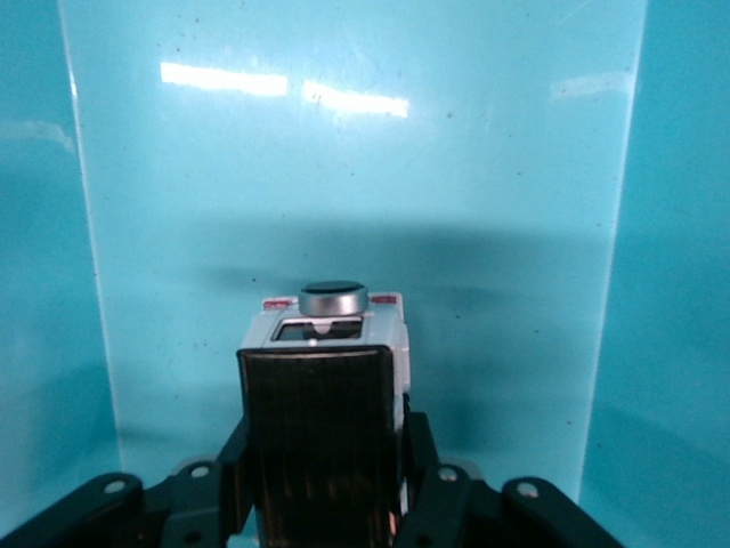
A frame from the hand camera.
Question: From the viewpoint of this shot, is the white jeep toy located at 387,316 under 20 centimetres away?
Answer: yes

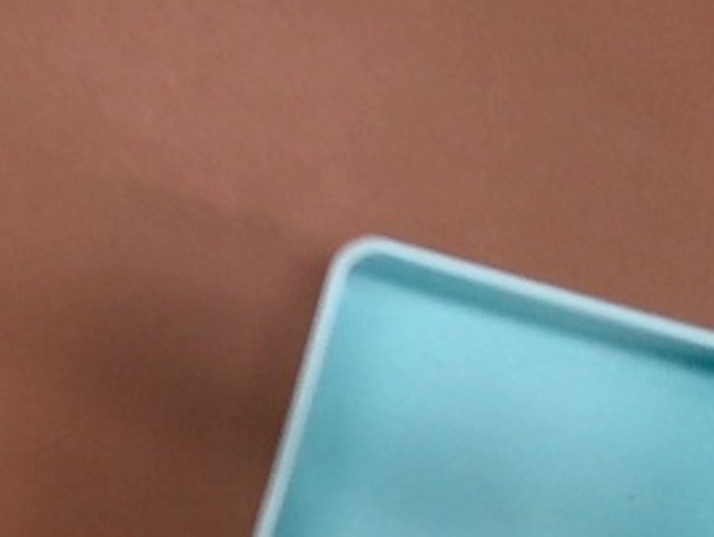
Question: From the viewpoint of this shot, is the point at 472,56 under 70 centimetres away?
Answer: yes

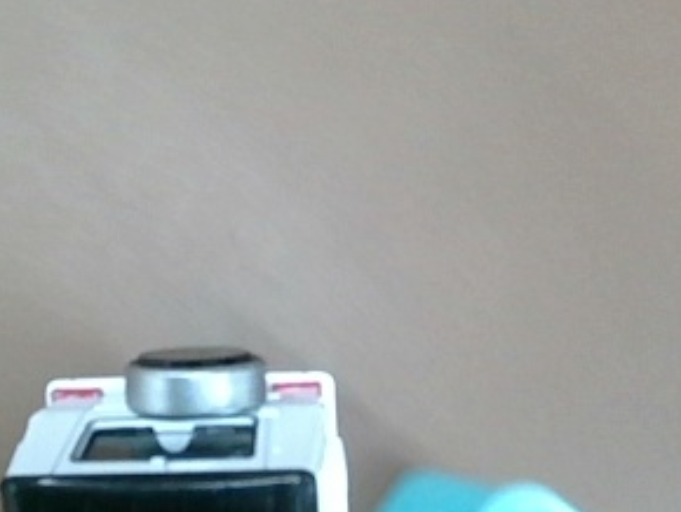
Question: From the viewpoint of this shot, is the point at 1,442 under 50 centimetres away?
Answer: yes

